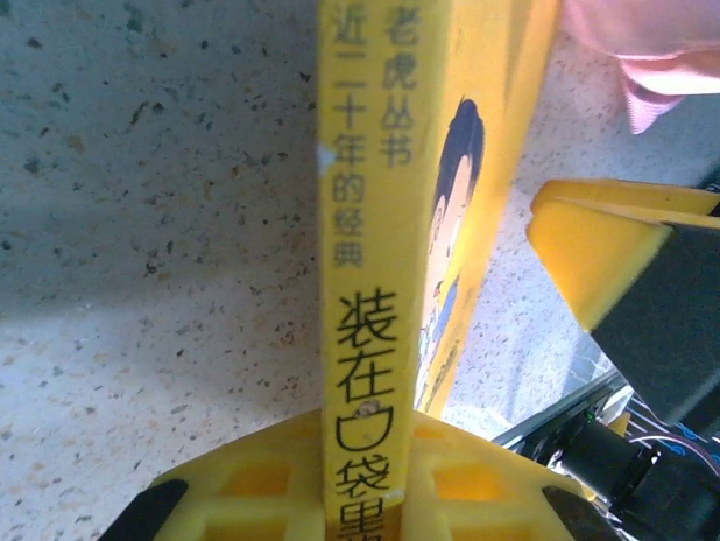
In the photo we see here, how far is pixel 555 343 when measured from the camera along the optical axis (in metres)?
0.337

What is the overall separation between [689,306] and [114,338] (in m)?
0.142

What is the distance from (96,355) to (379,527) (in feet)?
0.257

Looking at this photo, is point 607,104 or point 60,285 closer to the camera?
point 60,285

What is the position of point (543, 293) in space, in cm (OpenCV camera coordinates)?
(11.2, 1.4, 27.8)

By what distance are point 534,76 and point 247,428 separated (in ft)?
0.533

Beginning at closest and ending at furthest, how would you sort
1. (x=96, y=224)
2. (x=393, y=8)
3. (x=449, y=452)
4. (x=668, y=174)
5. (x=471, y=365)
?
(x=393, y=8) < (x=449, y=452) < (x=96, y=224) < (x=471, y=365) < (x=668, y=174)

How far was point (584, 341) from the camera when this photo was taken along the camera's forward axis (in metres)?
0.387

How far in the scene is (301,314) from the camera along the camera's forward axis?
0.146 m

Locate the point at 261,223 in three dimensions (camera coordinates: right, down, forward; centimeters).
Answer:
(-2.6, -1.3, 12.1)

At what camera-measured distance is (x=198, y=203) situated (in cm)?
10.7

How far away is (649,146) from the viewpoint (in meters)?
0.287

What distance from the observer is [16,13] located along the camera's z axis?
0.236ft

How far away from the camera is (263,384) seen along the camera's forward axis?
0.486 feet

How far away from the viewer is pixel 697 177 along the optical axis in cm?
39.7

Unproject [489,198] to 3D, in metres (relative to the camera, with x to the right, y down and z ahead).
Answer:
(0.051, -0.028, 0.177)

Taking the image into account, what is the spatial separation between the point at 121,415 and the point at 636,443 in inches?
19.14

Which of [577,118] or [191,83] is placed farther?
[577,118]

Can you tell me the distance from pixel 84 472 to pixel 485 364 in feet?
0.683

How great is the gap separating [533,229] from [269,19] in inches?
3.88

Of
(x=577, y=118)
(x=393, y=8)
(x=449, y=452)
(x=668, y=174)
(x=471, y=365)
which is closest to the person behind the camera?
(x=393, y=8)

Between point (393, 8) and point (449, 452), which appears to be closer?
point (393, 8)

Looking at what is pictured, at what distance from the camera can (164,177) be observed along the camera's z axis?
0.099 metres
